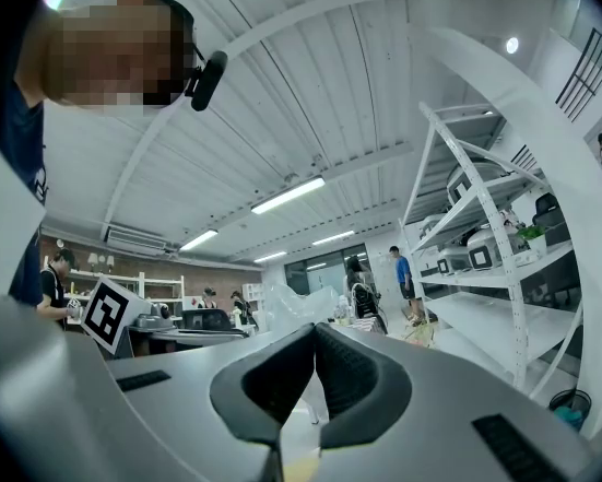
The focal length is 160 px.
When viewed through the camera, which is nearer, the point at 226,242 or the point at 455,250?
the point at 455,250

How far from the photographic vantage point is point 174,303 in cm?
340.1

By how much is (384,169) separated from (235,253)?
483.9cm

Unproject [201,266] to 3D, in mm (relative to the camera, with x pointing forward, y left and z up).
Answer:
(4692, 3059, -752)

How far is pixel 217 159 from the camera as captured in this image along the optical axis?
192.8 centimetres

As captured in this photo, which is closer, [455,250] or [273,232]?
[455,250]

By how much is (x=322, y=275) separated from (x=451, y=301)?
3622 millimetres

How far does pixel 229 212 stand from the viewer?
3.140 meters

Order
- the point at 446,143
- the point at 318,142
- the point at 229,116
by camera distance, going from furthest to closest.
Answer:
1. the point at 318,142
2. the point at 229,116
3. the point at 446,143

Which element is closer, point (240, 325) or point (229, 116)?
point (229, 116)

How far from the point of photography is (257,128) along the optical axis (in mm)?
1637

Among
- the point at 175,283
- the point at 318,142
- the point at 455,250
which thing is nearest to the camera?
the point at 455,250

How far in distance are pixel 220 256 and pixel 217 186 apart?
3.416 meters

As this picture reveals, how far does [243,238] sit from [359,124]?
3845 mm

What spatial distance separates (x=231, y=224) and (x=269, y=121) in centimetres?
215.7

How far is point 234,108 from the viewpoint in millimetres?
1367

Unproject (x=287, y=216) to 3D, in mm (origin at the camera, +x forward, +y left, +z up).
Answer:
(3720, 301, 546)

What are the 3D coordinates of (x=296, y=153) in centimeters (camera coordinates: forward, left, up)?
(205.6, 7.3, 116.3)

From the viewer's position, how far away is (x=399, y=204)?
362.8 cm

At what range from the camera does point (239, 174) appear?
89.13 inches

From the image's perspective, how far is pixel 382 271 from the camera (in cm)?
469.8

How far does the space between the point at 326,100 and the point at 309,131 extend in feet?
1.393

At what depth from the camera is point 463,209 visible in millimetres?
638
